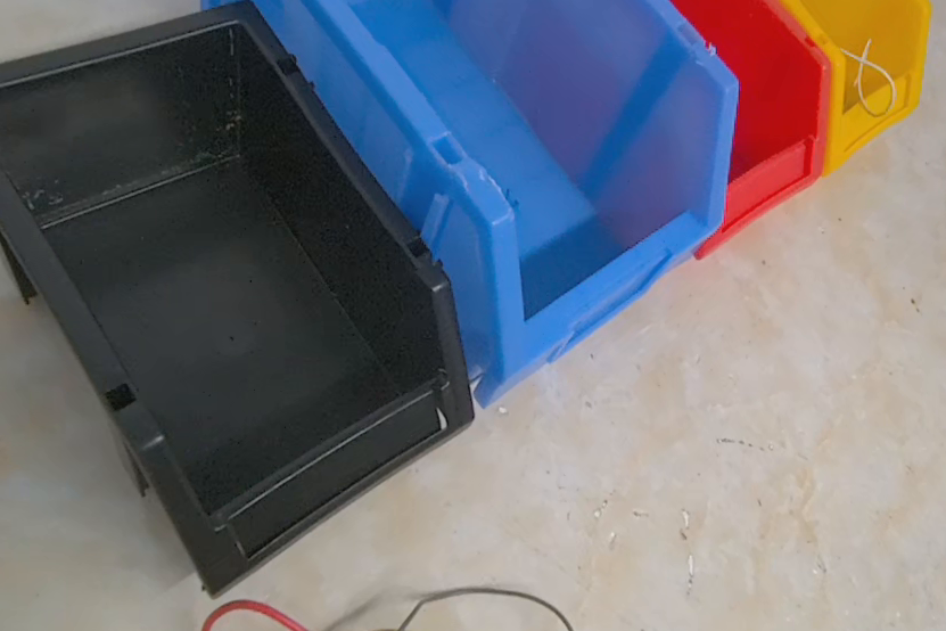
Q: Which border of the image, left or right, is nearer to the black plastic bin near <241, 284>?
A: left
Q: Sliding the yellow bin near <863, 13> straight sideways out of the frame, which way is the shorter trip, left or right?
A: right
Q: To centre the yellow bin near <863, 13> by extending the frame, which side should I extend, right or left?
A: right
